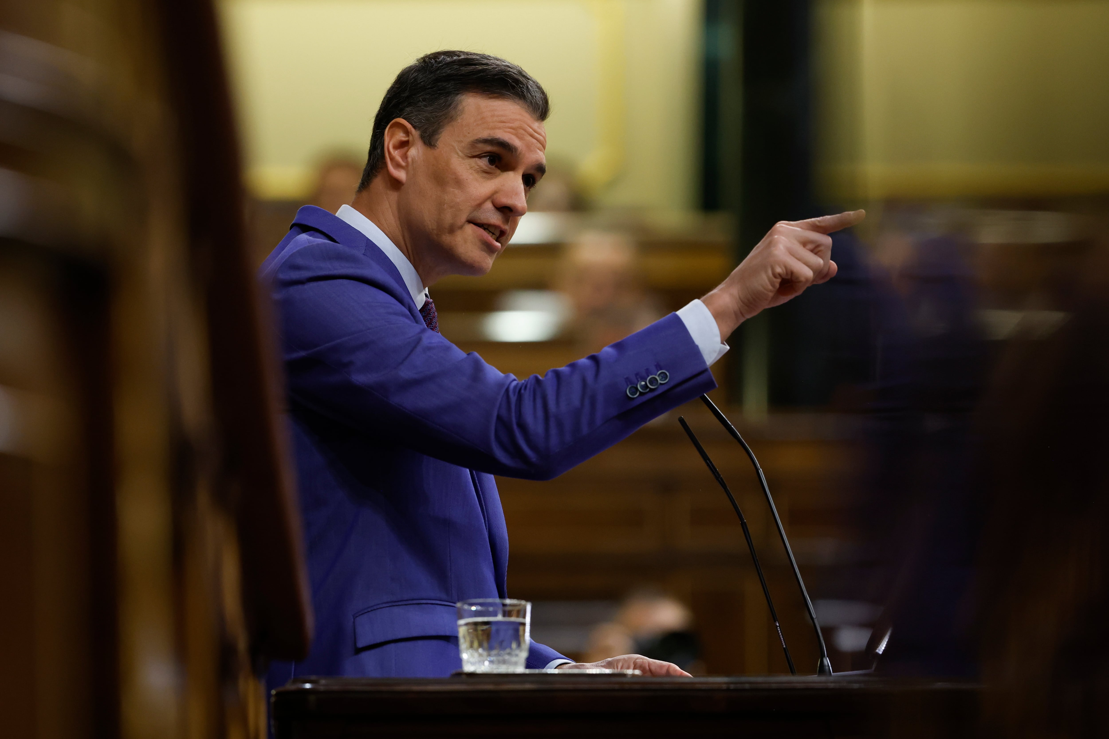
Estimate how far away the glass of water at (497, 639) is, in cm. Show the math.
Edge pixels: (458, 635), (528, 635)
Actual span across the view ≈ 6.8 cm
Span in pixels = 528 - 458 = 70 px
Focal length ≈ 7850 px
Depth = focal length * actual span / span in pixels = 7850 * 6.8 / 70 = 762.6 cm
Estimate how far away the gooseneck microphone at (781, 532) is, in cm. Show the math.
Edge pixels: (715, 403), (830, 674)
Actual span across the view ≈ 29.1 cm
Span in pixels = sqrt((830 - 715)^2 + (674 - 403)^2) = 294 px
Depth = focal length * actual span / span in pixels = 7850 * 29.1 / 294 = 777.0 cm
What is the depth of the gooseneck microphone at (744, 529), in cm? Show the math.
Edge pixels: (682, 416), (795, 669)
Actual span across the view ≈ 27.5 cm
Span in pixels = sqrt((795 - 682)^2 + (669 - 416)^2) = 277 px
Depth = focal length * actual span / span in pixels = 7850 * 27.5 / 277 = 779.3 cm
